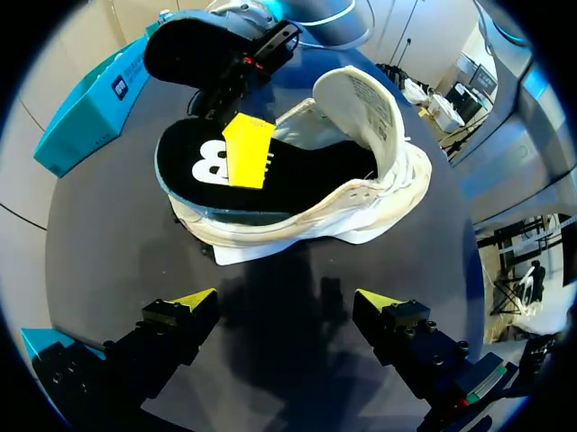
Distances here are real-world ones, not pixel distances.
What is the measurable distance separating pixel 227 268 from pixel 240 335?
0.075 metres

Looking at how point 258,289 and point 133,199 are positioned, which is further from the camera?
point 133,199

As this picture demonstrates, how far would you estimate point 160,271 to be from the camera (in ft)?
0.614

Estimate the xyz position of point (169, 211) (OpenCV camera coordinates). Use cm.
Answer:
(-14.9, -1.2, 21.0)

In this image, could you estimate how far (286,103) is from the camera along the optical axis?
27.4 cm

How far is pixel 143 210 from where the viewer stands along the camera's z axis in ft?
0.684

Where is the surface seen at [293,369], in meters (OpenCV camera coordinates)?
(0.007, 0.164, 0.163)

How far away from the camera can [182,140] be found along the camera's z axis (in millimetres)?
82

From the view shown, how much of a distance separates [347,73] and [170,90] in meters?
0.422

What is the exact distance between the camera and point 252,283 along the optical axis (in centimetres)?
19.1

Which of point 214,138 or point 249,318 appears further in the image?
point 249,318

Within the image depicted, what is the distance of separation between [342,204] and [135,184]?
287 mm

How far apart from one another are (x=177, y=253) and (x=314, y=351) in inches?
7.52

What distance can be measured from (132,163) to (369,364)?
0.452m

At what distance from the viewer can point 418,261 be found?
20.5cm

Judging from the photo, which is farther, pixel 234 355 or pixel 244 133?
pixel 234 355

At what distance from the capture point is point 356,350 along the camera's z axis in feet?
0.561

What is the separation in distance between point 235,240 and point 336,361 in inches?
6.96

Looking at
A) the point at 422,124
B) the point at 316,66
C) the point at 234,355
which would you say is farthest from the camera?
the point at 316,66

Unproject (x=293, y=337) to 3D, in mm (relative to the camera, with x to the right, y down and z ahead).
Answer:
(7, 124, 175)

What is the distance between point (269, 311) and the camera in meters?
0.183

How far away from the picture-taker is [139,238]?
19.6 centimetres

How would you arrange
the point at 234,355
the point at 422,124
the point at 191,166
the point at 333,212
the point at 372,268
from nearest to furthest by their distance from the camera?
1. the point at 191,166
2. the point at 333,212
3. the point at 234,355
4. the point at 372,268
5. the point at 422,124
